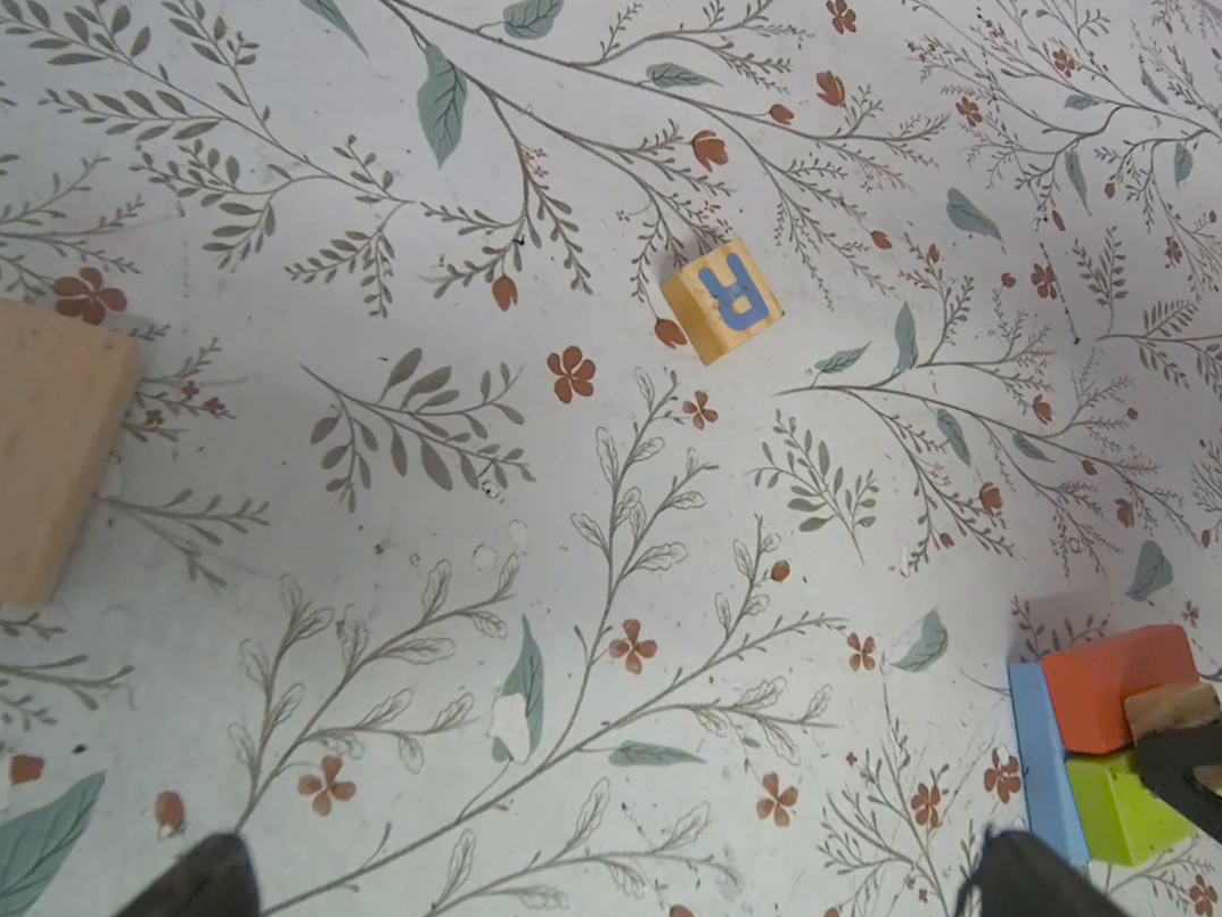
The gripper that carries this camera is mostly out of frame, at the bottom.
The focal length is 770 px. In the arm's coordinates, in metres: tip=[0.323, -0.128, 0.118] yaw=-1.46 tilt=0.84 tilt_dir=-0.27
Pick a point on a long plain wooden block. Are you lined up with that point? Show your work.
Long plain wooden block: pixel (6, 456)
Where the gripper would land if lowered vertically: (444, 788)
Offset right in the image ≈ -0.100 m
Offset up in the image ≈ 0.068 m
Image right, in the arm's axes = (cos(yaw), sin(yaw)) = (cos(-1.46), sin(-1.46)) = (0.111, -0.994)
Image up, in the arm's axes = (-sin(yaw), cos(yaw)) = (0.994, 0.111)
Move = offset right × image right + offset up × image up = -0.100 × (0.111, -0.994) + 0.068 × (0.994, 0.111) = (0.056, 0.107) m
New position = tip + move = (0.323, -0.128) + (0.056, 0.107) = (0.379, -0.021) m
Length of the move = √(0.056² + 0.107²) = 0.121 m
Lined up (within 0.02 m)? 0.121 ≥ 0.02, so no
